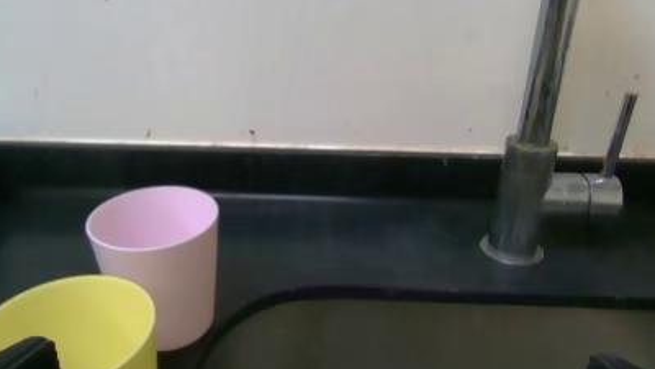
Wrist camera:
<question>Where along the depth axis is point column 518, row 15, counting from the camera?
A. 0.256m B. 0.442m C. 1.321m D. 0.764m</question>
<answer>B</answer>
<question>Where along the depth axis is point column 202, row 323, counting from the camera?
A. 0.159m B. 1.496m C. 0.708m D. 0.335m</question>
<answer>D</answer>
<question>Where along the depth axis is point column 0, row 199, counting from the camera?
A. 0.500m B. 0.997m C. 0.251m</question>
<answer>A</answer>
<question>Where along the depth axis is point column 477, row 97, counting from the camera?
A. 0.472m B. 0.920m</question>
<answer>A</answer>
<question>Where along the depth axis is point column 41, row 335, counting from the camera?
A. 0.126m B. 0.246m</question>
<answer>B</answer>
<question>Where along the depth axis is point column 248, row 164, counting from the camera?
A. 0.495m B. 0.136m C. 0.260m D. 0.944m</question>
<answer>A</answer>
